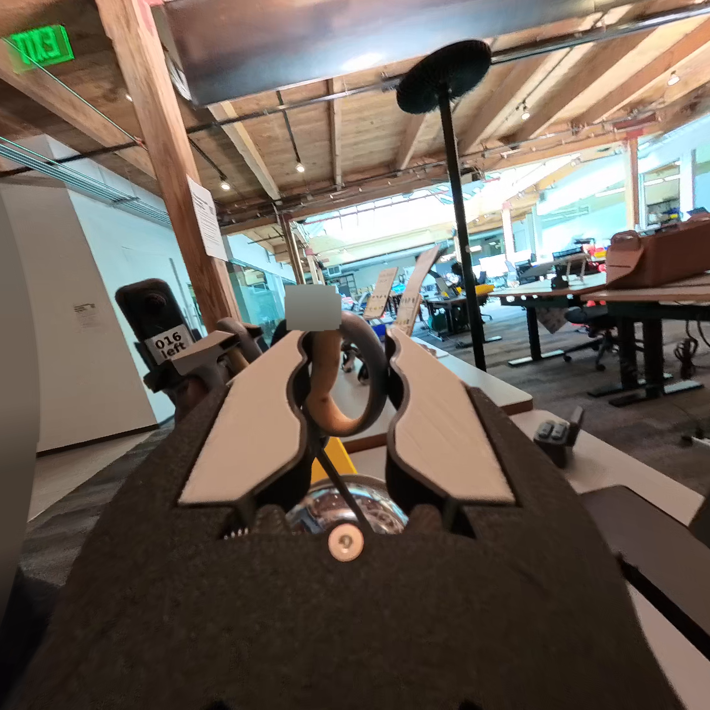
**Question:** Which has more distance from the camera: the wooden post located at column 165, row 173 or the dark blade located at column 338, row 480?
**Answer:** wooden post

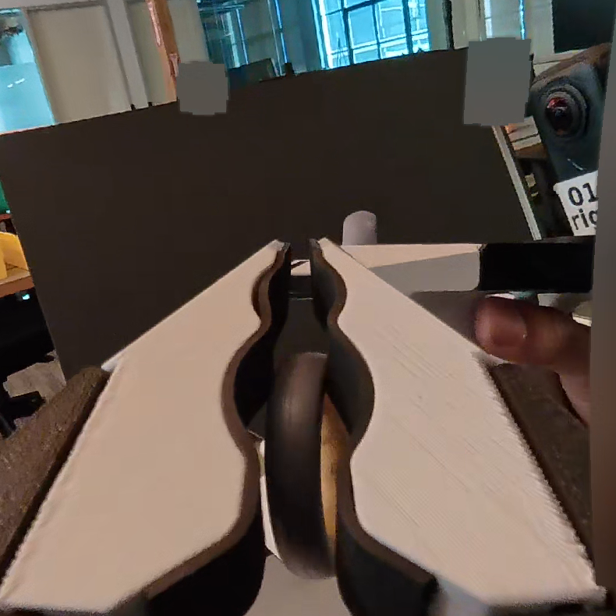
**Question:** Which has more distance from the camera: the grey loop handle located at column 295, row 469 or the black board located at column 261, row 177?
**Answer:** black board

